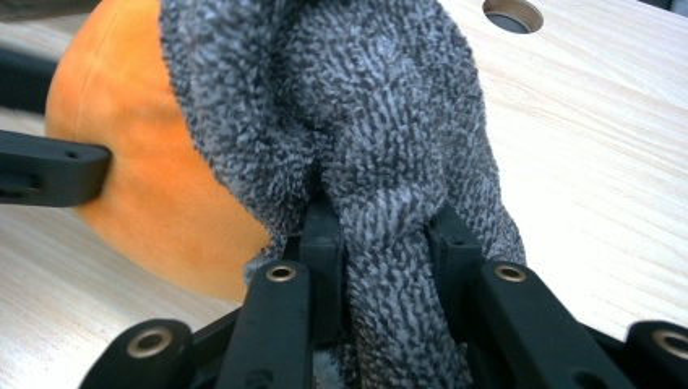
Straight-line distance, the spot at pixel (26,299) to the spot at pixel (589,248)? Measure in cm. roughly 27.7 cm
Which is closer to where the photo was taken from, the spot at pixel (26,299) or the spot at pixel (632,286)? the spot at pixel (26,299)
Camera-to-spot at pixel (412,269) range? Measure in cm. roughly 7.4 cm
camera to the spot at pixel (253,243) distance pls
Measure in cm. roughly 9.8 cm
